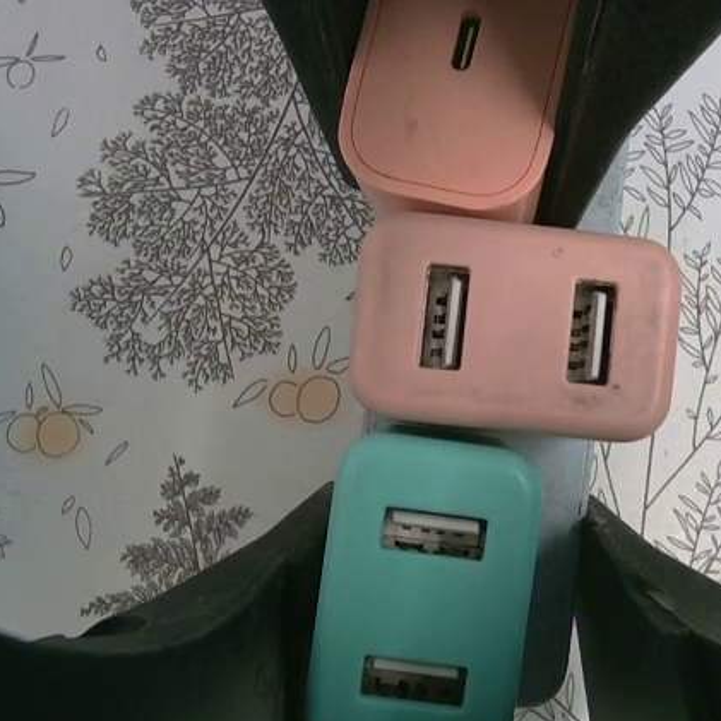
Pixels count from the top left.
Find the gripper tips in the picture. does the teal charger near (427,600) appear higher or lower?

In the picture, the teal charger near (427,600) appears lower than the gripper tips.

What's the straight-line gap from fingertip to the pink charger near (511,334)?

The pink charger near (511,334) is 3.0 in away.

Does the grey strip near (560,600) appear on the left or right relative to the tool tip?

I'm going with right.

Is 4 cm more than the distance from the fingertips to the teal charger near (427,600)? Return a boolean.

false

